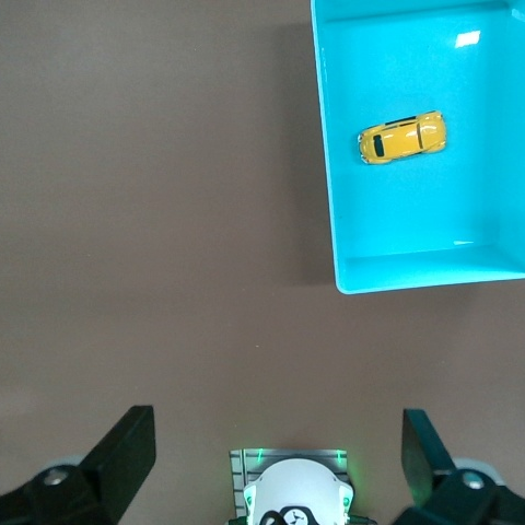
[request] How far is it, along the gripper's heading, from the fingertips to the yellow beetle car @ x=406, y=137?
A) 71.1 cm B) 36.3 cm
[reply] B
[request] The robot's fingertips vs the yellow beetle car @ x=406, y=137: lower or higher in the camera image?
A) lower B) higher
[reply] A
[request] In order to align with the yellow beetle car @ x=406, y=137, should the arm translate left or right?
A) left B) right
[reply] B
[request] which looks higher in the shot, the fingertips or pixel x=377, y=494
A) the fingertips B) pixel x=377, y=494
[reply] A
